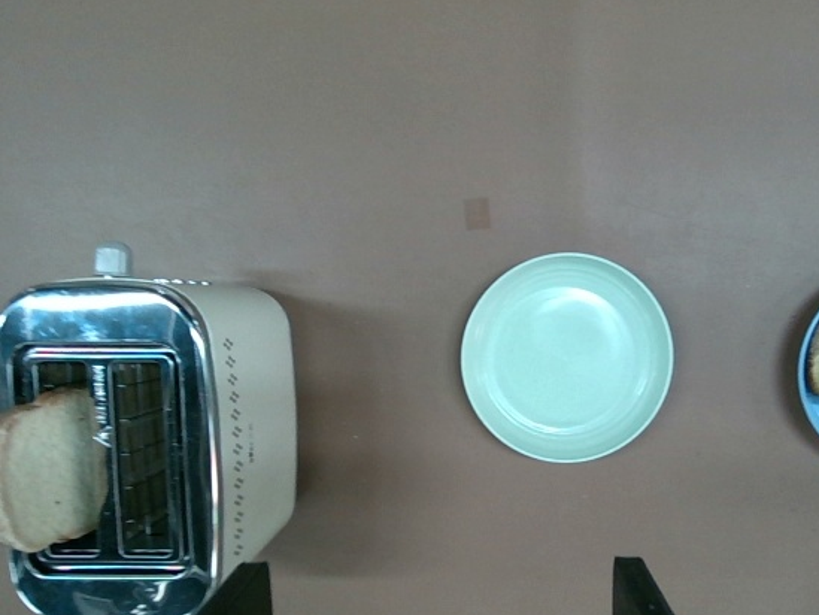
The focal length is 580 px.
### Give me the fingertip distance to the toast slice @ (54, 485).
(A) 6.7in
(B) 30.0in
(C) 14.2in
(C) 14.2in

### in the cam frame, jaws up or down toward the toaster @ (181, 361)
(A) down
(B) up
(B) up

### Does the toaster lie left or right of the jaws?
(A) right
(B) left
(B) left

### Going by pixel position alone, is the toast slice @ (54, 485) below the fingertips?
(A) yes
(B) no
(B) no

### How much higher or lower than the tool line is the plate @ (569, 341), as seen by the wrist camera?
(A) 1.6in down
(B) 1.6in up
(B) 1.6in up

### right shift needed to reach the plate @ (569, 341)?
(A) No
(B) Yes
(B) Yes

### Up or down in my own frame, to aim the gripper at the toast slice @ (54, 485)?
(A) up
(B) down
(B) down

